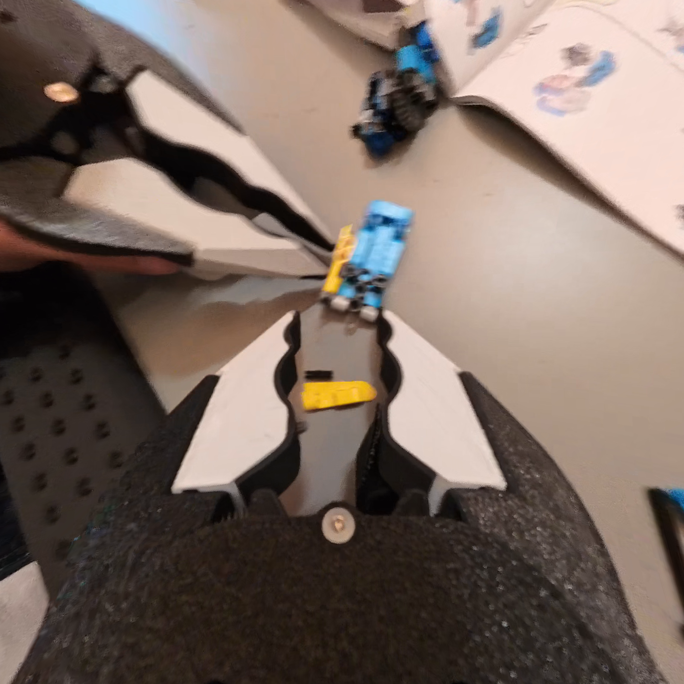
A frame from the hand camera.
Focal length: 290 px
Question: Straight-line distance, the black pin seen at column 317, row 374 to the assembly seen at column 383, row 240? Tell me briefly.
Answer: approx 79 mm

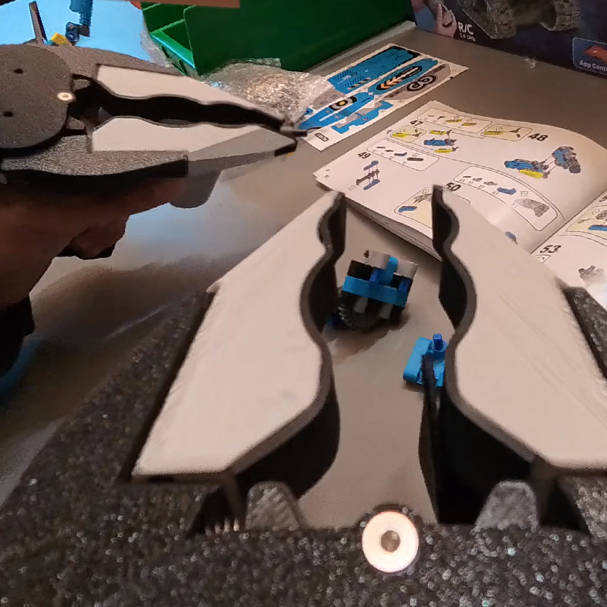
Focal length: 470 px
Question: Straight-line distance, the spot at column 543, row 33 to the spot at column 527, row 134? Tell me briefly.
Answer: approx 142 mm

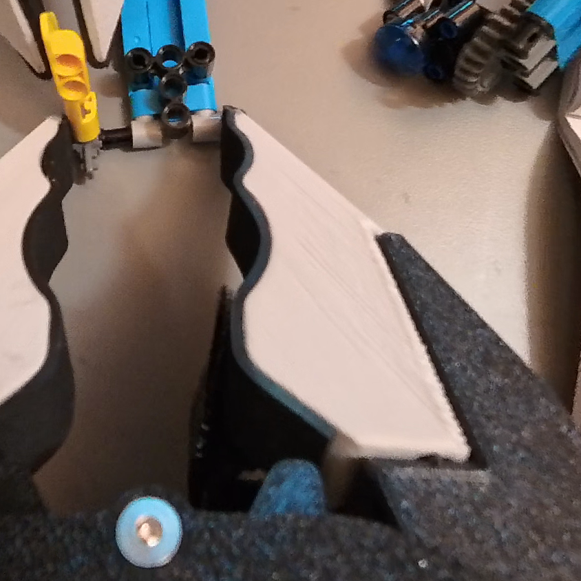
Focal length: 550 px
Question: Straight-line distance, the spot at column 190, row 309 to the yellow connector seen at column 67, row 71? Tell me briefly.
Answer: approx 67 mm

